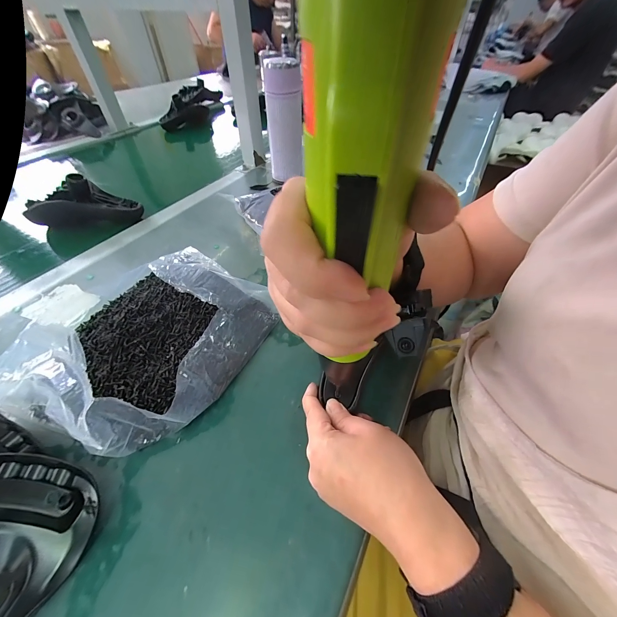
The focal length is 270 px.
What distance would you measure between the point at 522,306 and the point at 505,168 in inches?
52.53

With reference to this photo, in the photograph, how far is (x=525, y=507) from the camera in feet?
0.62

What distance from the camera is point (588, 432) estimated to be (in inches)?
5.21

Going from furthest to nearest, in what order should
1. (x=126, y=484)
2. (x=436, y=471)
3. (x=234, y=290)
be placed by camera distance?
(x=234, y=290) > (x=436, y=471) > (x=126, y=484)

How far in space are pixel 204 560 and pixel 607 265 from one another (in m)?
0.33

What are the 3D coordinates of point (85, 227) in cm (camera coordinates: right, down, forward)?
(-40.8, -14.9, 49.2)

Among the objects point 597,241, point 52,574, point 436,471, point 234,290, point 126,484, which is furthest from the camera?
point 234,290

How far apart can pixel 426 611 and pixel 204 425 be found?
0.21 metres

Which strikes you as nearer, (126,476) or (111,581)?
(111,581)

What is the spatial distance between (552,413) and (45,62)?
2.97 m

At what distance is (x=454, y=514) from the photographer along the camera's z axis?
17.2cm

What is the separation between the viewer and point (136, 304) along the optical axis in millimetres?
333

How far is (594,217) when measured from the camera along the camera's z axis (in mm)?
161

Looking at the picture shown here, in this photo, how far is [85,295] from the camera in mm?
378

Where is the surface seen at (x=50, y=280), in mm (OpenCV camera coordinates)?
(-376, -40, 392)

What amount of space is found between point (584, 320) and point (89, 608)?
1.188 ft

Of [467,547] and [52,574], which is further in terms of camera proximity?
[52,574]

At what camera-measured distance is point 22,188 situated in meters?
1.23

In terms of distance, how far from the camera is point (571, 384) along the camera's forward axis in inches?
5.64

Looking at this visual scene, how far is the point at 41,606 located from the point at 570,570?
0.34 meters

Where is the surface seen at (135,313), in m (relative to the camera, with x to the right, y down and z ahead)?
(-0.209, 0.006, 0.326)

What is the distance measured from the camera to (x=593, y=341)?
13.7 centimetres

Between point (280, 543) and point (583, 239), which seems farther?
point (280, 543)
